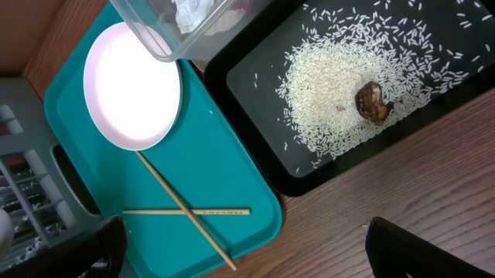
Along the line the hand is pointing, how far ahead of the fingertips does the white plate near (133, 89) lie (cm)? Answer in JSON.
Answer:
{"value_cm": 31.0}
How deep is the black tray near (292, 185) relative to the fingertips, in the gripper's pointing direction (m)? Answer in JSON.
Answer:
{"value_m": 0.186}
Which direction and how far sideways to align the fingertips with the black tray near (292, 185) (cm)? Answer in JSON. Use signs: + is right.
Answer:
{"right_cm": 5.7}
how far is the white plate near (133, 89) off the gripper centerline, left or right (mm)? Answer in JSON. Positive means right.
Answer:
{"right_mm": -175}
